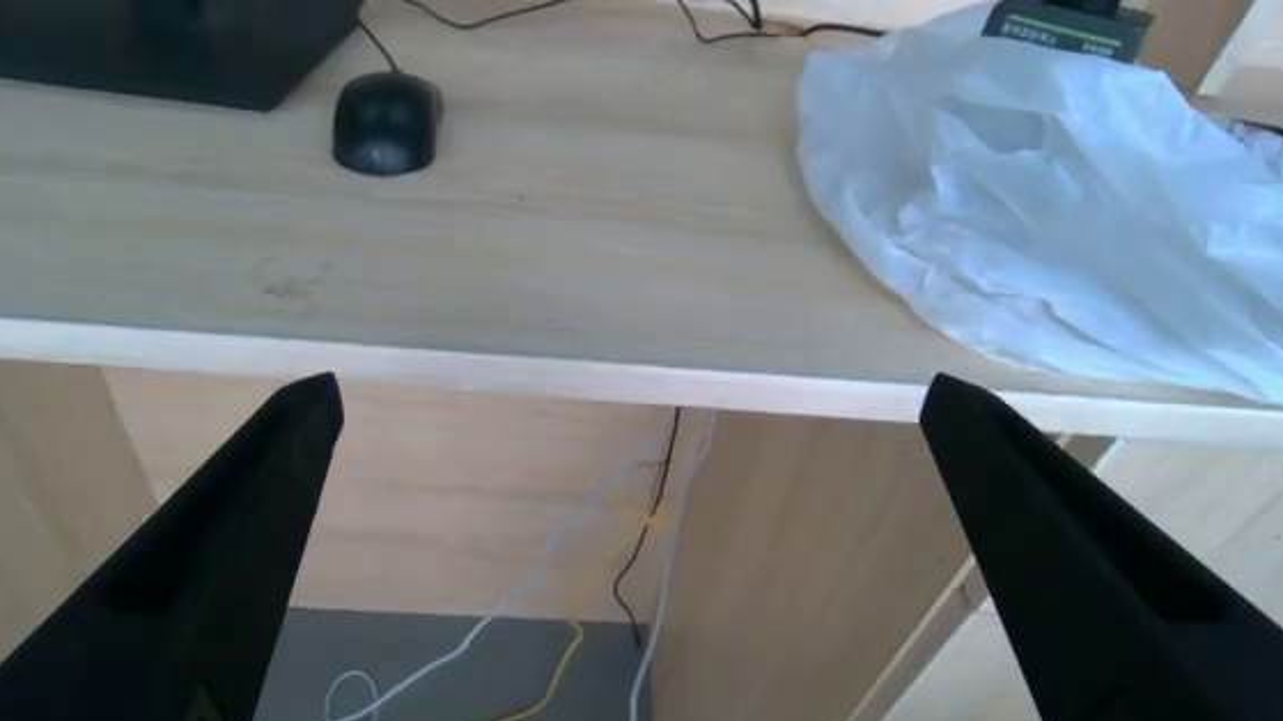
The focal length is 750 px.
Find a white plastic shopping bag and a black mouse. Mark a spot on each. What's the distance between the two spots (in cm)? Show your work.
White plastic shopping bag: at (1084, 230), depth ≈ 31.8 cm
Black mouse: at (386, 115), depth ≈ 38.7 cm
Difference across the image ≈ 32.6 cm
Depth difference = 38.7 − 31.8 = 6.9 cm
Total distance = √(difference across the image² + depth difference²) = √(32.6² + 6.9²) = 33.3 cm
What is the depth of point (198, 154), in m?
0.386
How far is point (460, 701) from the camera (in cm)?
117.8
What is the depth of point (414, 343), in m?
0.301
